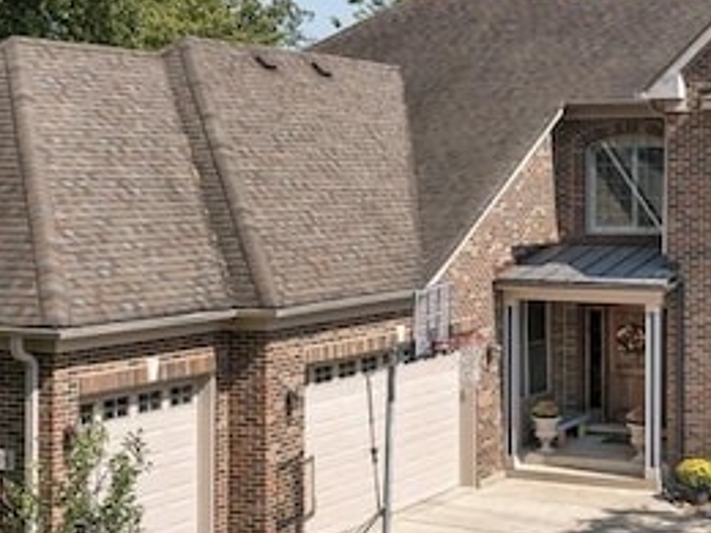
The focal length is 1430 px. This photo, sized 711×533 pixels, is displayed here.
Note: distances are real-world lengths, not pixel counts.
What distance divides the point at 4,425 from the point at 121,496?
324 cm

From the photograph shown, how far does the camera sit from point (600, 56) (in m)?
25.1

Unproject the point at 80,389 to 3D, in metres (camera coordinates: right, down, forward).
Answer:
(-2.78, 1.25, 14.52)

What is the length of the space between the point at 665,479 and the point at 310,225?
23.7 ft

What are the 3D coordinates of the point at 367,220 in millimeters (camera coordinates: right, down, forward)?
(182, -673, 20989)

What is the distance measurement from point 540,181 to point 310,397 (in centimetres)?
792

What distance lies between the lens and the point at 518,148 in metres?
23.4

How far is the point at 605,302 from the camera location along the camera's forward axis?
22057 mm

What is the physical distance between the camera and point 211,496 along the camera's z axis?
54.3 ft

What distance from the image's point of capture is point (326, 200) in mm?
20277

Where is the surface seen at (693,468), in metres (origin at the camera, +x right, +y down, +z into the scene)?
(5.00, 2.99, 20.98)

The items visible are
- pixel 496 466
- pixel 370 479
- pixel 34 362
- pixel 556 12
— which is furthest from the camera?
pixel 556 12

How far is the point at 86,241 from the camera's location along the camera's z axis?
15485 mm

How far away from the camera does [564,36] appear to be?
26350mm

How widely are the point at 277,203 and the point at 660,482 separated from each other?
769 cm

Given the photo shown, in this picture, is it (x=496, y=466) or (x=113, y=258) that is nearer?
(x=113, y=258)

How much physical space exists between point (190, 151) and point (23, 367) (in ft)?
16.8

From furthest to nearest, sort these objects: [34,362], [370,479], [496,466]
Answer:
[496,466] → [370,479] → [34,362]

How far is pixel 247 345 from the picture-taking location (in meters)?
16.7

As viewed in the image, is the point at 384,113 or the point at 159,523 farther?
the point at 384,113

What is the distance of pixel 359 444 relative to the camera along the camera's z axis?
18.8 metres

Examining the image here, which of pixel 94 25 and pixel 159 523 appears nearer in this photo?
pixel 159 523

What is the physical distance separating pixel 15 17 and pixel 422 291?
429 inches
